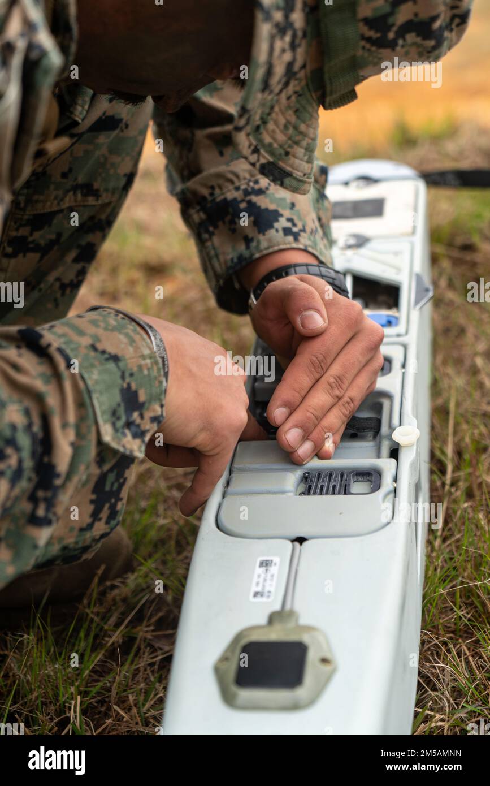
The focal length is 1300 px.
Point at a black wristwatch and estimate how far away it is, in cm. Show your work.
Position in the image: (296, 271)
Opposite edges: (254, 287), (342, 274)
Size in pixels = √((342 - 254)² + (287 - 274)²) = 89 px
Physical size ≈ 7.3 cm
Distance from the camera = focal length × physical size / size in pixels = 1300 × 7.3 / 89 = 106.6 cm
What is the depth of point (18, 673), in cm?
97.2
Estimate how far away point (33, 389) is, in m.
0.805
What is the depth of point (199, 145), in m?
1.120
